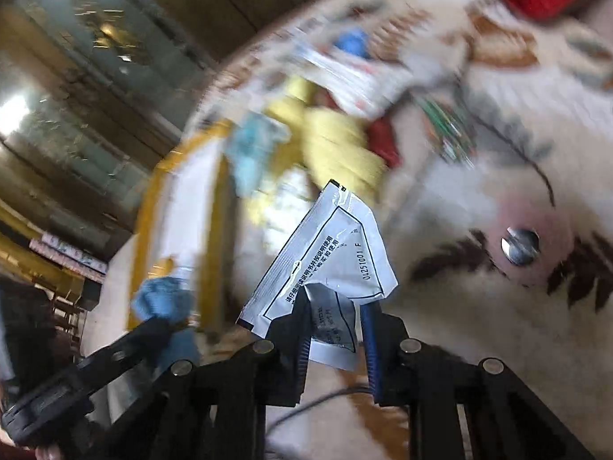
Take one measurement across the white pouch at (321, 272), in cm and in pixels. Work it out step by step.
Physical span ≈ 4.4 cm
Edges: (281, 250), (372, 301)
Apparent span = √((372 - 281)² + (301 - 250)²) = 104 px
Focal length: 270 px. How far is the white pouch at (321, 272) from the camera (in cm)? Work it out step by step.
Depth = focal length × physical span / apparent span = 270 × 4.4 / 104 = 11.4 cm
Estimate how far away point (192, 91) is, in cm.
105.0
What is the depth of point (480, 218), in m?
0.168
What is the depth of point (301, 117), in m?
0.263
